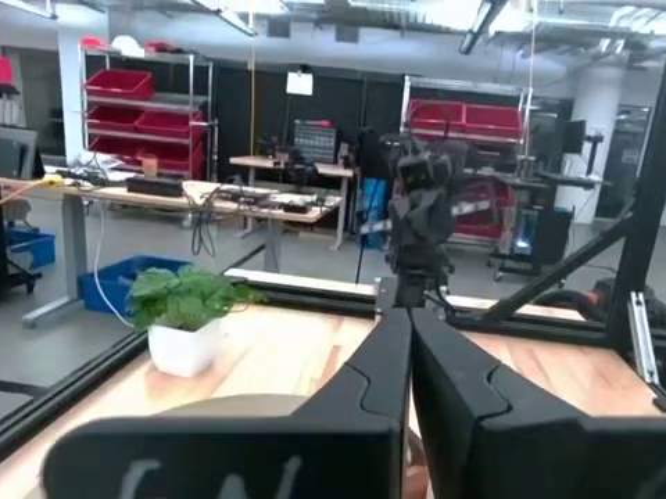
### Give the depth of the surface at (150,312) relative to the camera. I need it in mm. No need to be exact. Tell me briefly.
551 millimeters.

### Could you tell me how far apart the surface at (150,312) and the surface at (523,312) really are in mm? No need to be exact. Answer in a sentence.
My estimate is 653 millimeters.

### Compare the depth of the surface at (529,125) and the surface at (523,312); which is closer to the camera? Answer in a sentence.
That's the surface at (523,312).

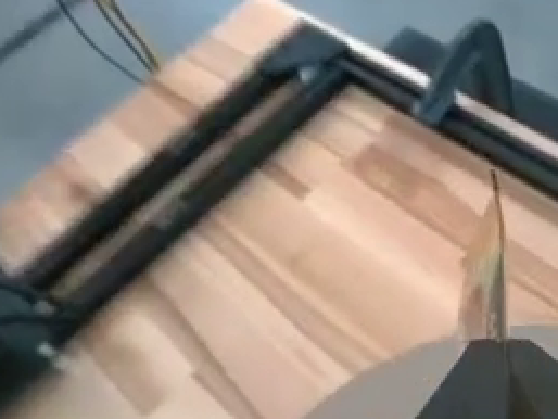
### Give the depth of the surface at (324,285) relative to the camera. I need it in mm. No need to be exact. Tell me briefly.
495 millimeters.

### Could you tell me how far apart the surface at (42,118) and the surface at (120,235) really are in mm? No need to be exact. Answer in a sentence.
My estimate is 1810 millimeters.

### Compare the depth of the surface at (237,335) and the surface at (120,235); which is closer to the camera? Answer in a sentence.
That's the surface at (237,335).

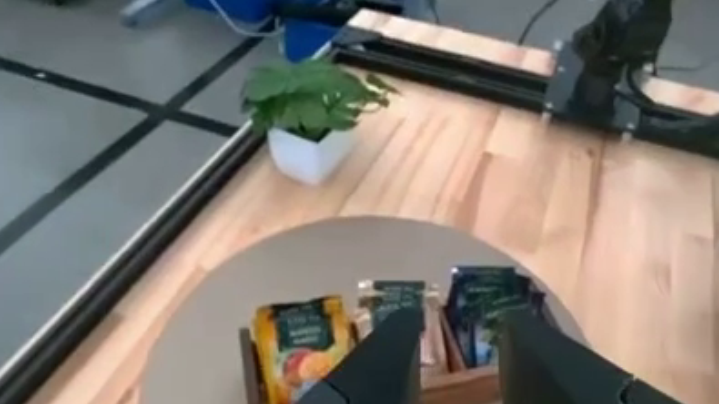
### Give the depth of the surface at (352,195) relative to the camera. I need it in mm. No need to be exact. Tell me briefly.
656 millimeters.

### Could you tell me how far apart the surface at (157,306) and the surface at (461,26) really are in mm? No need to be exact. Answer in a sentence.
My estimate is 2583 millimeters.

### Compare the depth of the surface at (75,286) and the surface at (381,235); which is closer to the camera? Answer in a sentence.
That's the surface at (381,235).

